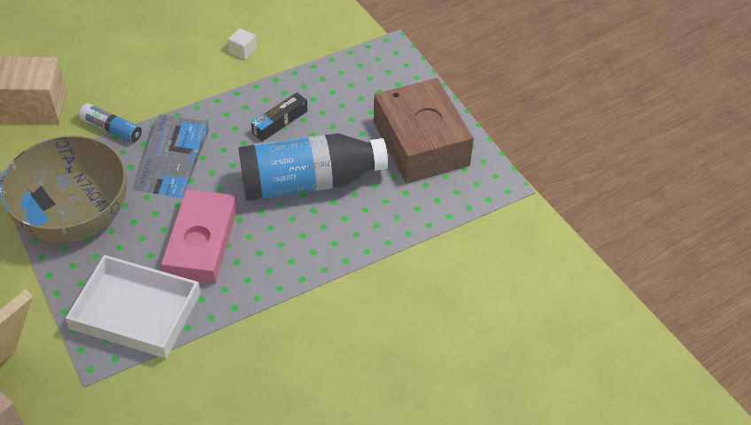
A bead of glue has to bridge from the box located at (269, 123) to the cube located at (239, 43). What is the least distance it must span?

89 mm.

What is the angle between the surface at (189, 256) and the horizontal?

0 degrees.

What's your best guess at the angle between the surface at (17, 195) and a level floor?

62 degrees.

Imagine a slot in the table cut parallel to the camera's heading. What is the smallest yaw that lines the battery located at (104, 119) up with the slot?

62 degrees.

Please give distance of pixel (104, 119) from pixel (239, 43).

169 mm.

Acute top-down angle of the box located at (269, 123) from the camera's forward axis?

44 degrees.

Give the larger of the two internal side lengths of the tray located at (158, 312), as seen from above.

88 mm.

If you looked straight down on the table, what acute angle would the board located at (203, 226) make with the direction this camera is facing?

7 degrees.

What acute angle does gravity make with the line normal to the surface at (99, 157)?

72 degrees.

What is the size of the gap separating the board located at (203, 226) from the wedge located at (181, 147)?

8 mm.

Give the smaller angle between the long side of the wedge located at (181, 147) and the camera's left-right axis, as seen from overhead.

79 degrees.

